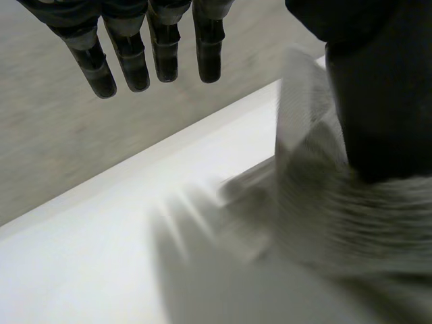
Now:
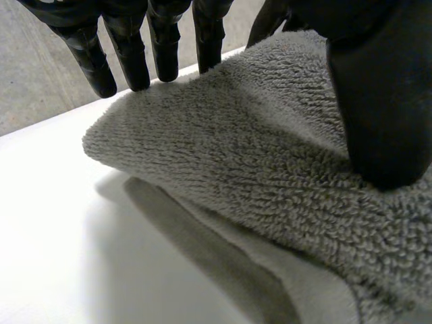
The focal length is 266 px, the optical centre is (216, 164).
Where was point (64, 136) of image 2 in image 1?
[186, 156]
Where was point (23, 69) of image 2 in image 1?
[147, 95]
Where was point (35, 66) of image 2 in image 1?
[156, 90]
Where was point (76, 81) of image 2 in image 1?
[190, 99]
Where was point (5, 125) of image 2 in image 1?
[134, 146]
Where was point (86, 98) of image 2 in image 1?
[198, 115]
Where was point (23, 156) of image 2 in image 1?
[155, 177]
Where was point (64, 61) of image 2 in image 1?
[179, 82]
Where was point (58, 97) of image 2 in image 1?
[175, 117]
